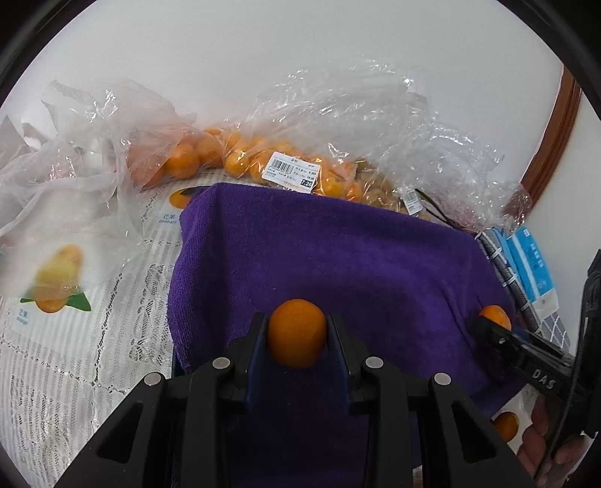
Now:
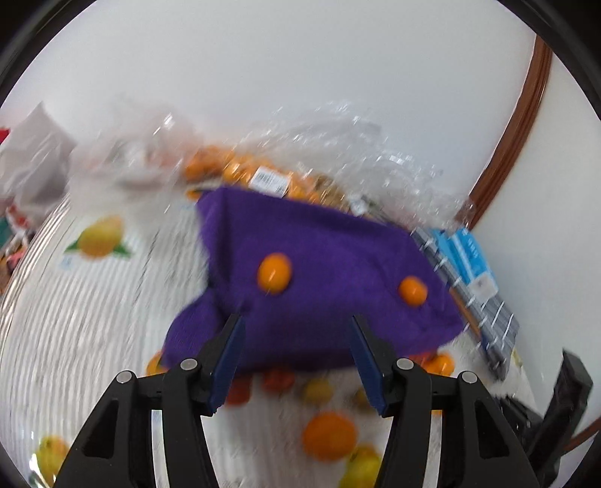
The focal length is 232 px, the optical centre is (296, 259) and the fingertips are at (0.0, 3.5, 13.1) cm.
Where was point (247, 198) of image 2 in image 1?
[255, 198]
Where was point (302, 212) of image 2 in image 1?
[338, 213]
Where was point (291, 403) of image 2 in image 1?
out of view
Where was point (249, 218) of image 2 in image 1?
[255, 231]
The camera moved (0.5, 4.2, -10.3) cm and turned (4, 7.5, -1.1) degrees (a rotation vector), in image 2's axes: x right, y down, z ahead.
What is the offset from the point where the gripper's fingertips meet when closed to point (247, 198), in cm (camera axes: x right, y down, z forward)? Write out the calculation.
Match in image 1: (255, 198)
Lens distortion: small
Corrected for the turn = (255, 198) rotated by (-4, -7.5, 1.1) degrees = (225, 212)
Disparity in x = 225 − 247 = -22 px
Pixels from centre = 225 − 296 = -71 px
Depth = (focal length × move right − pixels from centre × move ahead) / disparity = (232 × 0.5 − (-71) × (-10.3)) / (-22) = (116 − 731.3) / (-22) = -615.3 / (-22) = 28.0 cm
Right of the camera ≈ -6.2 cm
Down from the camera ≈ -7.8 cm
From the fingertips = (right, down, depth) − fingertips = (-6.2, -7.8, 28.0) − (0.0, 3.5, 13.1) = (-6.2, -11.3, 14.9) cm
Between the fingers? no
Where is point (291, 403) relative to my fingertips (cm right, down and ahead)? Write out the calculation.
Match in image 1: out of view, so can't triangulate
Estimated depth ≈ 15.8 cm
Right of the camera ≈ -0.4 cm
Down from the camera ≈ 11.4 cm
From the fingertips = (right, down, depth) − fingertips = (-0.4, 11.4, 15.8) − (0.0, 3.5, 13.1) = (-0.4, 7.9, 2.7) cm
Between the fingers? no
